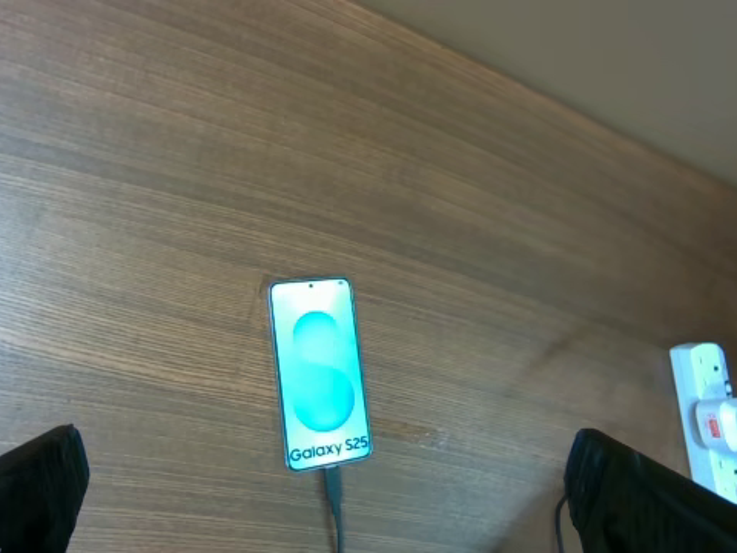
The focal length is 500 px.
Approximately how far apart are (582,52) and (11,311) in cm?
54.5

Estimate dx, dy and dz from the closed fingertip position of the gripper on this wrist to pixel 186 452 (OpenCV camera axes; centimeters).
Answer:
(-12.3, 9.2, 25.2)

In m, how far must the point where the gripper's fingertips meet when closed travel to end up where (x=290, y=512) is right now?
0.314

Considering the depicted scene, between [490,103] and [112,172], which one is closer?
[112,172]

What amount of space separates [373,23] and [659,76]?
0.293 metres

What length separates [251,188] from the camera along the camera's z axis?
0.401 meters

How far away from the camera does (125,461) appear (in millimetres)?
330

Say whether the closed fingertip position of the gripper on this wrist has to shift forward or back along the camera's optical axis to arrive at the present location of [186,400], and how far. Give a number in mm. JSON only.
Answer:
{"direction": "forward", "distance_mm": 258}

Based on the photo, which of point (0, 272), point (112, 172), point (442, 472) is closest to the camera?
point (0, 272)

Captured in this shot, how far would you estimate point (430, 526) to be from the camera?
0.414 metres

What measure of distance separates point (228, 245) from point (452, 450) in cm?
25.8

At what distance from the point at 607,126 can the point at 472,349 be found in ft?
1.066

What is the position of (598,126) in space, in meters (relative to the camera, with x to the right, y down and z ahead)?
(0.260, -0.170, 0.583)

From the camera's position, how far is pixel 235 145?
1.319ft

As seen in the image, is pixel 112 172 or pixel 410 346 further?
pixel 410 346

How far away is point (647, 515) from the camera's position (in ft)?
0.250

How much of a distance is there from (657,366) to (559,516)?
0.665 feet

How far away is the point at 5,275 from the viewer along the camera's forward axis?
31.9 centimetres

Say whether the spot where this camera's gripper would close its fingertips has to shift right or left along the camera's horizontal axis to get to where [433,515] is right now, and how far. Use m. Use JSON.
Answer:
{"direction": "right", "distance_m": 0.061}

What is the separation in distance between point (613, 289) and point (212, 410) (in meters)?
0.428

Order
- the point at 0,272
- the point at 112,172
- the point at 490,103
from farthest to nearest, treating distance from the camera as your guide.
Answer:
the point at 490,103
the point at 112,172
the point at 0,272

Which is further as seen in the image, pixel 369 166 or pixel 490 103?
pixel 490 103

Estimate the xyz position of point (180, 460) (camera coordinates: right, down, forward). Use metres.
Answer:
(-0.134, 0.131, 0.345)

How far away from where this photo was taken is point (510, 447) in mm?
460

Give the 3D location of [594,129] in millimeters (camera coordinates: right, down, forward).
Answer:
(255, -166, 580)

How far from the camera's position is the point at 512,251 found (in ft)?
1.641

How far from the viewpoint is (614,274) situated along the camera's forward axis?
0.552 meters
